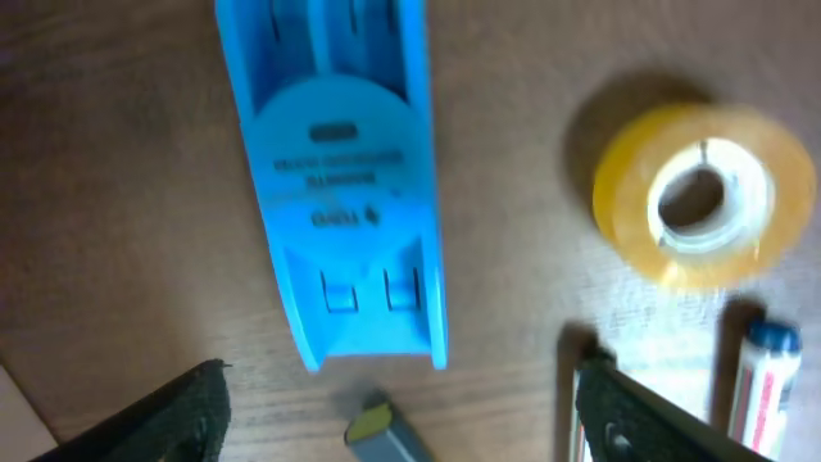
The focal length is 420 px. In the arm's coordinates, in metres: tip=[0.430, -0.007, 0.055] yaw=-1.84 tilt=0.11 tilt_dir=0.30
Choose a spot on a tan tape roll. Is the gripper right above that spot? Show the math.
Tan tape roll: pixel (702, 254)
Spot straight below the gripper: (416, 279)
Gap right in the image ≈ 0.088 m
Gap up in the image ≈ 0.016 m
Image right, in the arm's axes = (cos(yaw), sin(yaw)) = (cos(-1.84), sin(-1.84)) = (-0.266, -0.964)
Image up, in the arm's axes = (-sin(yaw), cos(yaw)) = (0.964, -0.266)
Move = gap right × image right + gap up × image up = 0.088 × (-0.266, -0.964) + 0.016 × (0.964, -0.266) = (-0.008, -0.089) m
Target = tip + move = (0.430, -0.007) + (-0.008, -0.089) = (0.422, -0.096) m
Length of the move = √((-0.008)² + (-0.089)²) = 0.089 m
Lined up (within 0.02 m)? 0.089 ≥ 0.02, so no
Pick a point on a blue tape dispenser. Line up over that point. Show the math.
Blue tape dispenser: pixel (326, 57)
Spot straight below the gripper: (416, 279)
Gap right in the image ≈ -0.024 m
Gap up in the image ≈ 0.071 m
Image right, in the arm's axes = (cos(yaw), sin(yaw)) = (cos(-1.84), sin(-1.84)) = (-0.266, -0.964)
Image up, in the arm's axes = (-sin(yaw), cos(yaw)) = (0.964, -0.266)
Move = gap right × image right + gap up × image up = -0.024 × (-0.266, -0.964) + 0.071 × (0.964, -0.266) = (0.075, 0.004) m
Target = tip + move = (0.430, -0.007) + (0.075, 0.004) = (0.505, -0.003) m
Length of the move = √(0.075² + 0.004²) = 0.075 m
Lined up before moving (within 0.02 m)? 0.075 ≥ 0.02, so no
